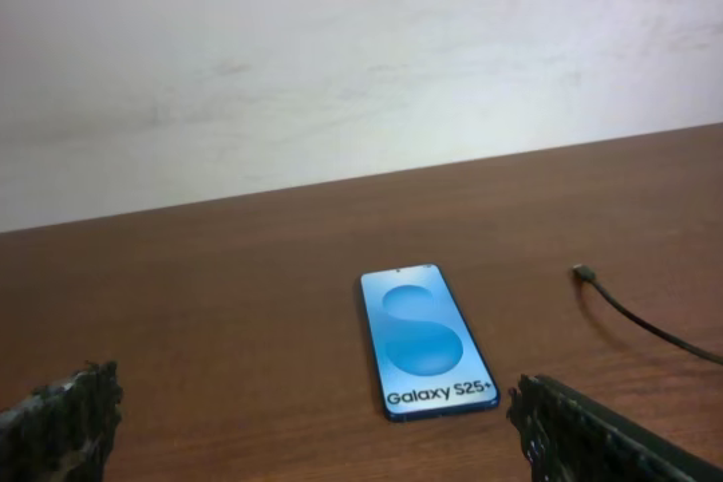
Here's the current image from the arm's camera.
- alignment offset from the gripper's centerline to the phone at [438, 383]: Right: 3.1 inches, then down: 5.7 inches
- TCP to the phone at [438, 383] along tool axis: 6.0 inches
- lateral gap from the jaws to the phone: Right: 3.1 inches
